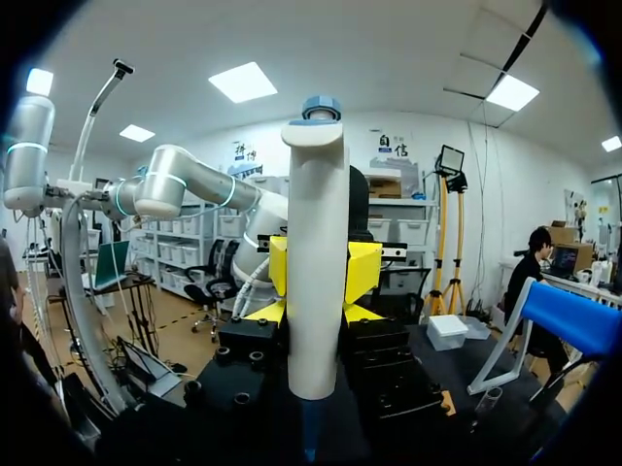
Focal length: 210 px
Q1. Would the point at (194,269) be farther from the viewpoint than the point at (390,134)? Reply YES or NO.
A1. NO

Q2. For this image, determine the depth of the point at (234,171). In m, please. Tell me briefly.
A2. About 2.73 metres from the camera.

Q3. Next: depth of the point at (337,94) minus depth of the point at (451,365). In m, please. Tell me briefly.
A3. Estimated 1.67 metres.

Q4. Depth reading at the point at (228,285) in m? Tell me briefly.
A4. Its depth is about 1.79 metres.

Q5. Please compute the straight-line distance between the point at (234,171) and the point at (390,134). In m, please. Tell me briefly.
A5. It's about 2.17 metres.

Q6. Where along the depth axis is the point at (437,86), counting from the camera in m? Tell me briefly.
A6. Close to 1.53 metres.

Q7. How long would a straight line from the point at (228,285) to the point at (451,365) be in m? Tell me briefly.
A7. About 1.87 metres.

